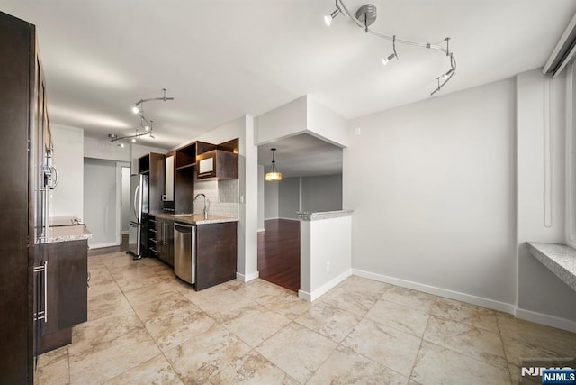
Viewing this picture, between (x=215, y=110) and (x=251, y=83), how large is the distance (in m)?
1.01

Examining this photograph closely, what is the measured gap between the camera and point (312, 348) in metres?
1.78

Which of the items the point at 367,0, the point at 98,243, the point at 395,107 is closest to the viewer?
the point at 367,0

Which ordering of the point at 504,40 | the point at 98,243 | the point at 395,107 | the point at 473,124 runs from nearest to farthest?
the point at 504,40, the point at 473,124, the point at 395,107, the point at 98,243

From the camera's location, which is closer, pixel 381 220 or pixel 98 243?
pixel 381 220

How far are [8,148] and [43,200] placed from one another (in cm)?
81

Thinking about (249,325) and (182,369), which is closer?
(182,369)

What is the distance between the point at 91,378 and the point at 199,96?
2886 mm

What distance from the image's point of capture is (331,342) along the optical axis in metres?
1.85

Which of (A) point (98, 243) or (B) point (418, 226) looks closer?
(B) point (418, 226)

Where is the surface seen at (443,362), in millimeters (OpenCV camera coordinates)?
(1201, 1309, 1638)

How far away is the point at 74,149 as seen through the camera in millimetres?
4020

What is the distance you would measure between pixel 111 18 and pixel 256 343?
280 cm

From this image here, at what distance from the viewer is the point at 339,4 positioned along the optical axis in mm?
1428

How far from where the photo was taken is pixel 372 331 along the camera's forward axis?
200cm

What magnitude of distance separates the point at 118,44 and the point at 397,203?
358 centimetres

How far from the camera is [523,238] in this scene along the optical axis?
2.21 meters

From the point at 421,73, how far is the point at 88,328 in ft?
13.9

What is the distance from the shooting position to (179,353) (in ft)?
5.62

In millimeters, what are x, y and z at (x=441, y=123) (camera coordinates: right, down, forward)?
(1974, -892, 2723)

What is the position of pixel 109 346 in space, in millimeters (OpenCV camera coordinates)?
(-1523, 1312, 1804)

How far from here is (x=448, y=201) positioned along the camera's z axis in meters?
2.67

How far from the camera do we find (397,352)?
174 cm
